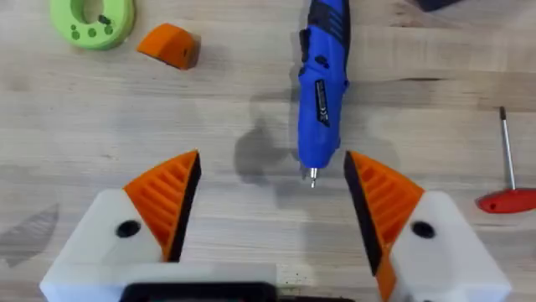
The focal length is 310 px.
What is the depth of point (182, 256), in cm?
39.4
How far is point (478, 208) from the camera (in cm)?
37.7
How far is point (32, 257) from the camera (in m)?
0.398
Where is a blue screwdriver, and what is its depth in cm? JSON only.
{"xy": [327, 34], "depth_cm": 32.0}
